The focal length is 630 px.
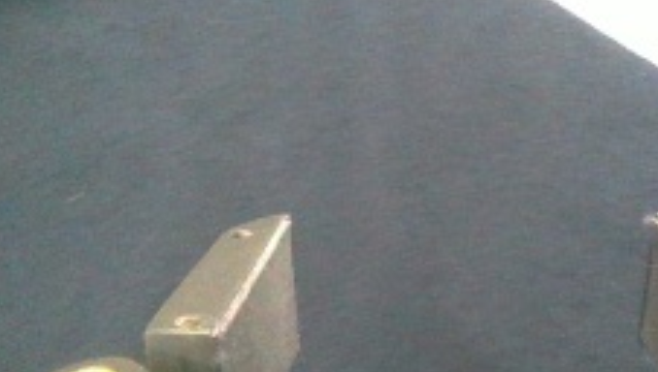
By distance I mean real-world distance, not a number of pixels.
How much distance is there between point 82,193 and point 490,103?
0.133 metres

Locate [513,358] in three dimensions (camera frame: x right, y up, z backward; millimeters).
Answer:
(48, -45, -158)

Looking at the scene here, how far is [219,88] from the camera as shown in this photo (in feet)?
0.737

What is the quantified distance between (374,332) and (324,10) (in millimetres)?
125

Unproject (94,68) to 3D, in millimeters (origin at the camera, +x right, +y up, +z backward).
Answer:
(-81, 41, -238)

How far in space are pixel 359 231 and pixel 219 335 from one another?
11.5 cm

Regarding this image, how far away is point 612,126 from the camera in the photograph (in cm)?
19.1

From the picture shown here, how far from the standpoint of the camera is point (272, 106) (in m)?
0.217

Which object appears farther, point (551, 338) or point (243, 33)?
point (243, 33)

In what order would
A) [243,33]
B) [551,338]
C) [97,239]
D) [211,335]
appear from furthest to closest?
1. [243,33]
2. [97,239]
3. [551,338]
4. [211,335]

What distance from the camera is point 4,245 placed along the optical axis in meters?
0.202

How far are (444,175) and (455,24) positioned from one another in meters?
0.064

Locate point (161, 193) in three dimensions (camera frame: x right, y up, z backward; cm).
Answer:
(-5.1, -0.3, -20.5)

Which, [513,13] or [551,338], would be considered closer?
[551,338]

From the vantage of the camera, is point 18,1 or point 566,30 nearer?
point 566,30

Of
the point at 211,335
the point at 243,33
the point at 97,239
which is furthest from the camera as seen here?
the point at 243,33

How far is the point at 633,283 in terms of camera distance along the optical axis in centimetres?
16.3

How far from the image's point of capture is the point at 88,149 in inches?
8.58

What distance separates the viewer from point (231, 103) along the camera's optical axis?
8.67 inches

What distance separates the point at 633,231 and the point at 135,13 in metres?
0.192

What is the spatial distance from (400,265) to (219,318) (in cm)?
10.8

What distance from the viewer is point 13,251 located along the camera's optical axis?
0.658ft

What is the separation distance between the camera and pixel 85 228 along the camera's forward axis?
0.661 feet
